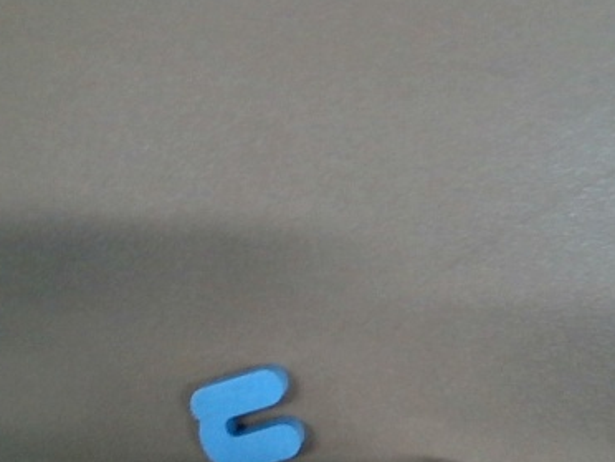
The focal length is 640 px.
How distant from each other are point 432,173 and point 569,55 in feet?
0.14

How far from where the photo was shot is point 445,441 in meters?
0.16

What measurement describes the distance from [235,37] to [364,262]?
68 mm

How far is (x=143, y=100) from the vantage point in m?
0.17

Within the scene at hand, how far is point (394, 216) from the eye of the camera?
0.16 metres

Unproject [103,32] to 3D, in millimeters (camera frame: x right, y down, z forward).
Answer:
(-55, -53, 175)

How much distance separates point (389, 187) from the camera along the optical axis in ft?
0.54

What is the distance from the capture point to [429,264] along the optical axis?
16.2 centimetres

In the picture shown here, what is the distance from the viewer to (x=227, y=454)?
6.34 inches

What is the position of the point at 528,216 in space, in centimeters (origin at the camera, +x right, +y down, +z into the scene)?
(5.5, -0.4, 15.9)

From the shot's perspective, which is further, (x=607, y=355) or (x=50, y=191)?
(x=50, y=191)

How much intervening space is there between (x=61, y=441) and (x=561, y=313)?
13.8 cm

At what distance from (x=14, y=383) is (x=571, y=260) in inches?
6.01

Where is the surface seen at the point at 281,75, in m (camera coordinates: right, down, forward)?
(-0.007, -0.040, 0.168)

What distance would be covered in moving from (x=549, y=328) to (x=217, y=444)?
3.51 inches

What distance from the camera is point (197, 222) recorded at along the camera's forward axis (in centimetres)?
17.1

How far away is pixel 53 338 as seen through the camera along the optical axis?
0.18 meters

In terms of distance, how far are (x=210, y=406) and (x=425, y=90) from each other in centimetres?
9.7

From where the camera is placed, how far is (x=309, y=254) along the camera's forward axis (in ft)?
0.55

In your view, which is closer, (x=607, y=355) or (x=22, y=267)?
(x=607, y=355)
